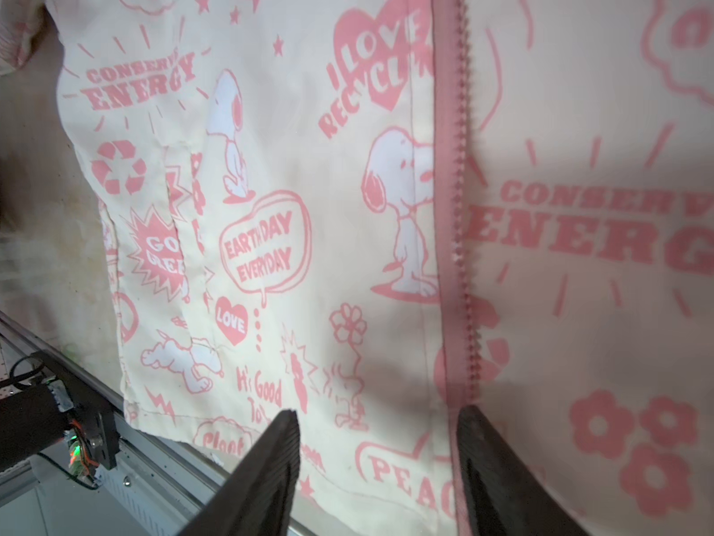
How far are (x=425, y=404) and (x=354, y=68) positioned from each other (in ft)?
0.38

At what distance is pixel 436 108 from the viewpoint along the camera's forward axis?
0.293 feet

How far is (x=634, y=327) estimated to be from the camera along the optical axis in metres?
0.08

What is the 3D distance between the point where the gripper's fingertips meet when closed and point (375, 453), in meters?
0.04

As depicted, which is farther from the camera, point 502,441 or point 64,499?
point 64,499

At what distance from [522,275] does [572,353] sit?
0.03 metres

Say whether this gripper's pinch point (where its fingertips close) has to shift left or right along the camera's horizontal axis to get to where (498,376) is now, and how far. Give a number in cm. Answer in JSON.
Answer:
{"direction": "right", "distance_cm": 4.1}

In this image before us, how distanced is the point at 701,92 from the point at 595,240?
35 millimetres

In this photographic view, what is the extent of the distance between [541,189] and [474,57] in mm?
40

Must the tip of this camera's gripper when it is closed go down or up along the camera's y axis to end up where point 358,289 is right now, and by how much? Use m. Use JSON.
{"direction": "up", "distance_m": 0.042}

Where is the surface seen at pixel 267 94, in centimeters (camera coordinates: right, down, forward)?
(-3.5, -6.3, 11.9)

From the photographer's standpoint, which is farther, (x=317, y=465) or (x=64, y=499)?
(x=64, y=499)

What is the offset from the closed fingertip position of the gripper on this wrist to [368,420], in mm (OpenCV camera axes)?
(-1, 11, 33)

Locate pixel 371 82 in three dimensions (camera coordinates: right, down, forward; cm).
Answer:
(0.5, -5.6, 9.7)

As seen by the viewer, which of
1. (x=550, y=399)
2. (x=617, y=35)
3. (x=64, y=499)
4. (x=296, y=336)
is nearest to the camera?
(x=617, y=35)

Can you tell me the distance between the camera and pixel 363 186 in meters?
0.10

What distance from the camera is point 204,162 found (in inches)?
5.99

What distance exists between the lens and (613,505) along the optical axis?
0.280 feet

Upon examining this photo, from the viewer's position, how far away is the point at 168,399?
0.20 m

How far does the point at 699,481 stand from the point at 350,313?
0.356 ft

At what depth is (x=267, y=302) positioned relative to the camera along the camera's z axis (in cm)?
14.3

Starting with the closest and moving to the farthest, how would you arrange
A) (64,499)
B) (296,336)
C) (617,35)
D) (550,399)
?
(617,35) → (550,399) → (296,336) → (64,499)

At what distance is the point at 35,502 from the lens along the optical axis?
606mm

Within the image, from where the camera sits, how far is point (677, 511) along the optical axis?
7.7cm

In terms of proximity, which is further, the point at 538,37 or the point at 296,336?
the point at 296,336

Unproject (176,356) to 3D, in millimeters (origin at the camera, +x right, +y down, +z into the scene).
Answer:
(-114, 52, 198)

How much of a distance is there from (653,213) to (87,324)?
421 mm
